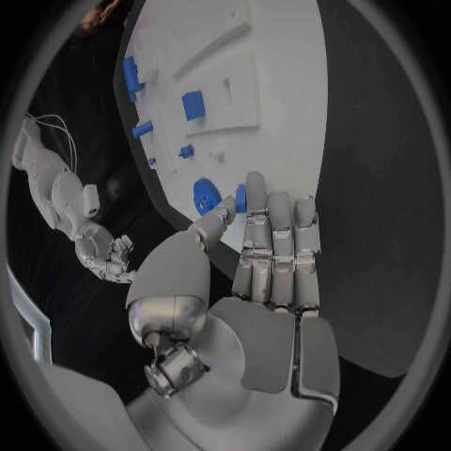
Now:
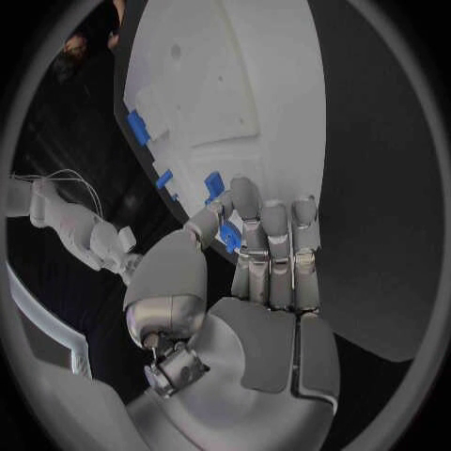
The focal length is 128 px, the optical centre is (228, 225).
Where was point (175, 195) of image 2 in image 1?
[152, 160]
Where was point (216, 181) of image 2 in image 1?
[195, 100]
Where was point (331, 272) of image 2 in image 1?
[339, 245]
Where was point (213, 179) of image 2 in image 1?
[192, 96]
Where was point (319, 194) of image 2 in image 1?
[325, 92]
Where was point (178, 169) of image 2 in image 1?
[159, 118]
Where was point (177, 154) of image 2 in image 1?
[161, 101]
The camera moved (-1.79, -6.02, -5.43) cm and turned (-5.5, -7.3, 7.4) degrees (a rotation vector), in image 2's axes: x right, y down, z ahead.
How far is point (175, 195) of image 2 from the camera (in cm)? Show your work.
Match in image 1: (152, 160)
Lens distortion: too large to triangulate
Estimated depth ≈ 30.8 cm
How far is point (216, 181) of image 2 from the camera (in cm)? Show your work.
Match in image 1: (195, 100)
Lens distortion: too large to triangulate
Estimated depth ≈ 14.7 cm
